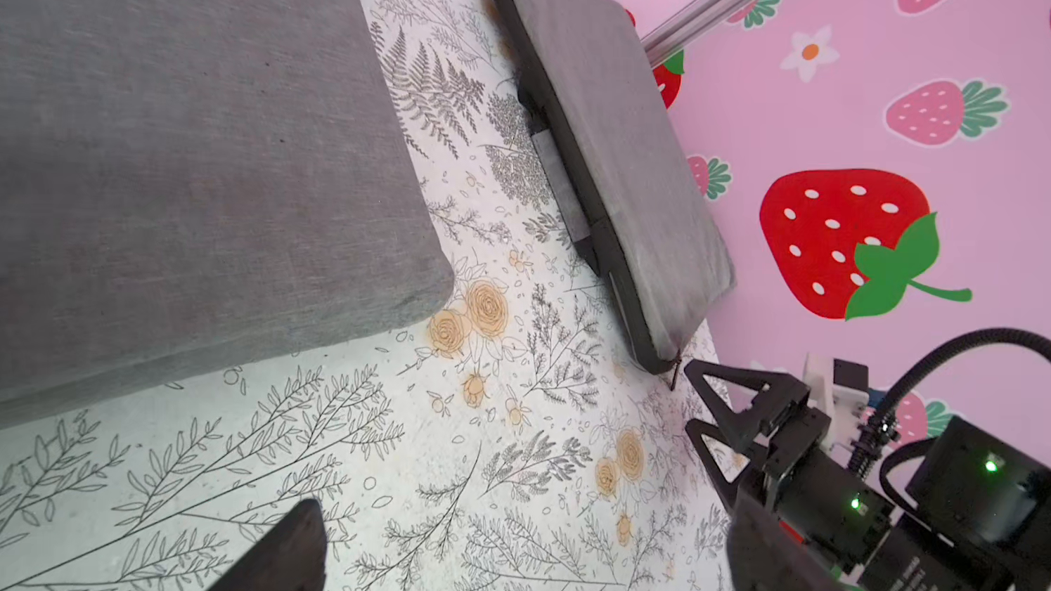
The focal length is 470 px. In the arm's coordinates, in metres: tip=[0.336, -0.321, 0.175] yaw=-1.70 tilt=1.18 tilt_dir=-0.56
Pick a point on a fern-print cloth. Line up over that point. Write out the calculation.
Fern-print cloth: at (489, 452)
Spot straight below the gripper: (255, 528)
Gap right in the picture ≈ 0.125 m
Gap up in the picture ≈ 0.040 m
Picture right, in the arm's axes = (cos(yaw), sin(yaw)) = (cos(-1.70), sin(-1.70)) = (-0.129, -0.992)
Picture up, in the arm's axes = (-sin(yaw), cos(yaw)) = (0.992, -0.129)
Move = gap right · picture right + gap up · picture up = 0.125 · (-0.129, -0.992) + 0.040 · (0.992, -0.129) = (0.024, -0.129) m
Goal = tip + move = (0.336, -0.321) + (0.024, -0.129) = (0.360, -0.450) m
Length of the move = √(0.024² + (-0.129)²) = 0.131 m
Already lined up (within 0.02 m)? 0.131 ≥ 0.02, so no
